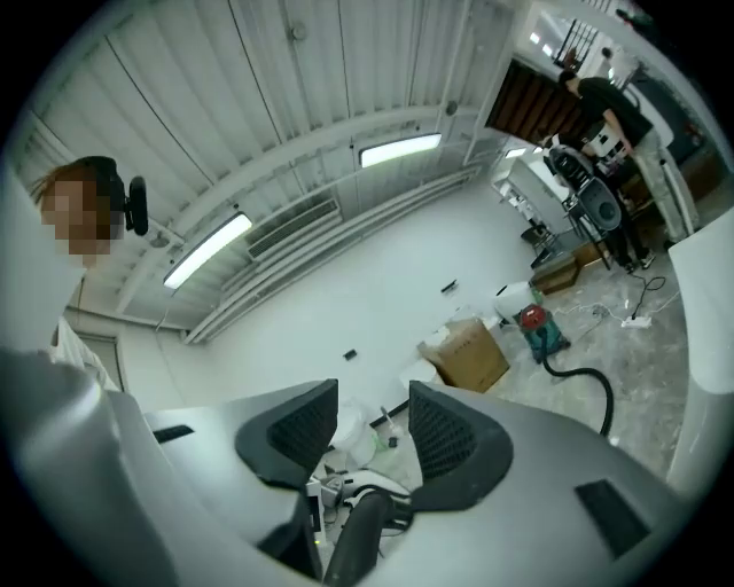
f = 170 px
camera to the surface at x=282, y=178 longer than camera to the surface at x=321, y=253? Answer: no
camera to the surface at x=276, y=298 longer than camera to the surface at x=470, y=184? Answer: no
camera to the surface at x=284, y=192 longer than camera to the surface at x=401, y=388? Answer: no
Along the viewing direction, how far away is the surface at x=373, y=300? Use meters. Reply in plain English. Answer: The surface at x=373, y=300 sits about 2.51 m away.
